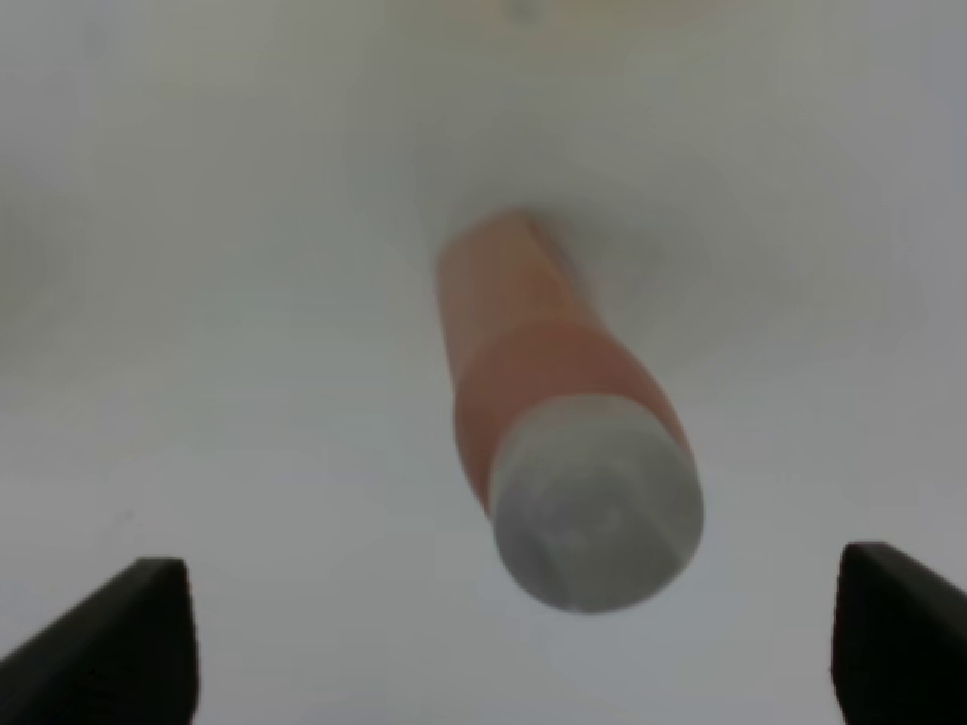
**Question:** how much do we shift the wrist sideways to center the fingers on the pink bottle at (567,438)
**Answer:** right by 1.0 cm

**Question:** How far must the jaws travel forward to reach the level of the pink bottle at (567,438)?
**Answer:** 2.4 cm

